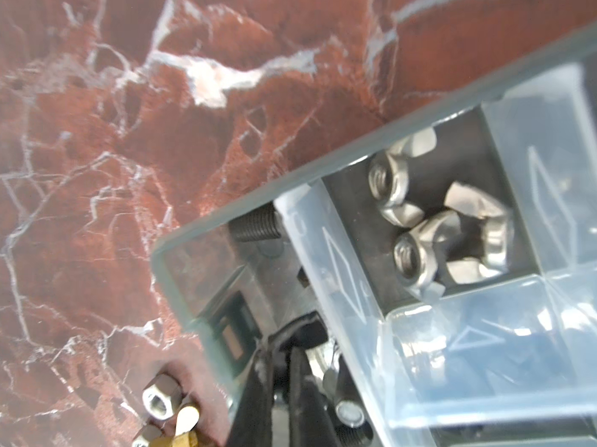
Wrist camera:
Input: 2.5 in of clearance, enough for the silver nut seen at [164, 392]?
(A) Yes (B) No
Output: A
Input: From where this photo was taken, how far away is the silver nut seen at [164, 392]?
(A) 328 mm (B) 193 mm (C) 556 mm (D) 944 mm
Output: B
